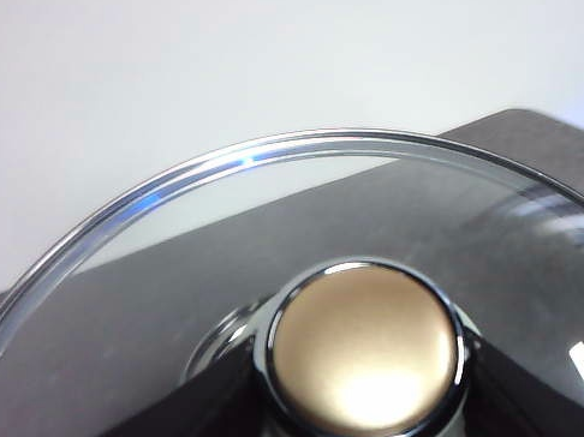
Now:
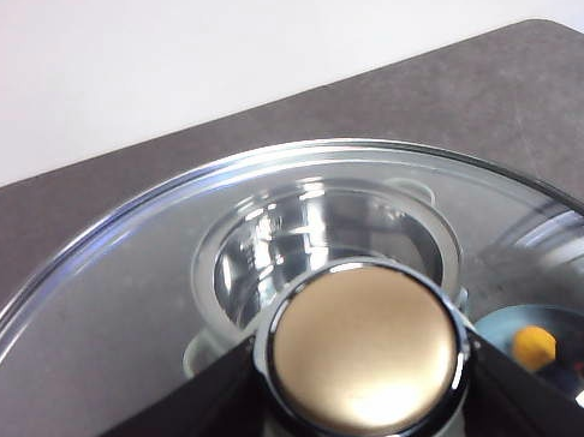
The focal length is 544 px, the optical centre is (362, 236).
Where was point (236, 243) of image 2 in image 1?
out of view
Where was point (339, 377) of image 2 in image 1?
moved
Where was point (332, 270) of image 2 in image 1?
moved
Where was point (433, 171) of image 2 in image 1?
hidden
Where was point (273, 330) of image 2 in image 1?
moved
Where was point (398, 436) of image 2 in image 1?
moved
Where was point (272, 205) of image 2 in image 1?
hidden
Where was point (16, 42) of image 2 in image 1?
[5, 164]
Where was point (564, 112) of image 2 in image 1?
hidden
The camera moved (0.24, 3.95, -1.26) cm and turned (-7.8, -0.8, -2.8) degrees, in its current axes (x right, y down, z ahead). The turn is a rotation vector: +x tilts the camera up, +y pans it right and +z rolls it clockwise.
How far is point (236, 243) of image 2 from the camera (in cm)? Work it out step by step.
In image 1: out of view, so can't triangulate
Depth by eye ≈ 19.1 cm
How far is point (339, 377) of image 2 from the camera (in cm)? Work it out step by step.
In image 1: it moved, so can't triangulate
Depth by eye ≈ 10.0 cm
